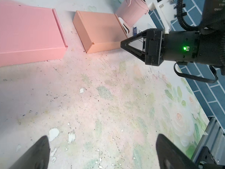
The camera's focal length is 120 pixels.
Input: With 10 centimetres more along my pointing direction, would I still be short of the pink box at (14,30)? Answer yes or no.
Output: Yes
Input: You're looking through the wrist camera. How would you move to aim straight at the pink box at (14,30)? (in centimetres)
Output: Left: 16 centimetres and up: 4 centimetres
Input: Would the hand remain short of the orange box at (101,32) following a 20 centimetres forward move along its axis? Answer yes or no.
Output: Yes
